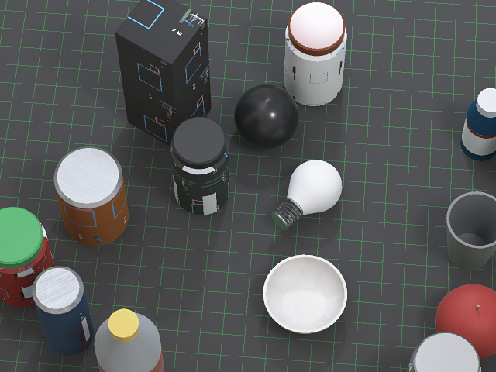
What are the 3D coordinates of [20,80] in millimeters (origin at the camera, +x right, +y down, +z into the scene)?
(-268, -124, 2010)

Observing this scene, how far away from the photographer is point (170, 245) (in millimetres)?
1918

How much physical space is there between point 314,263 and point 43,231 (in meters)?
0.301

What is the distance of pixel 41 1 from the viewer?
6.746ft

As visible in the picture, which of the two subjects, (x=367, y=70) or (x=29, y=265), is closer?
(x=29, y=265)

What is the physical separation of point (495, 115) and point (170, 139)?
1.208ft

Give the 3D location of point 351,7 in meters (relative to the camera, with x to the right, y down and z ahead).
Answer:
(0.124, -0.214, 2.051)

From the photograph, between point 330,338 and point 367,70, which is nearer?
point 330,338

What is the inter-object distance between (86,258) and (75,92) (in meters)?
0.212

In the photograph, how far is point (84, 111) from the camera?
78.41 inches

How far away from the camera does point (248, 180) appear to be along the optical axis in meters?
1.953

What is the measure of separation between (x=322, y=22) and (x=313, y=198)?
196 millimetres

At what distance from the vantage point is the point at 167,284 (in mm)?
1898

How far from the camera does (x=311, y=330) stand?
183.9 centimetres

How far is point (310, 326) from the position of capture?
6.127ft

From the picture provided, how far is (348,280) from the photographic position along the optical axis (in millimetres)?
1900
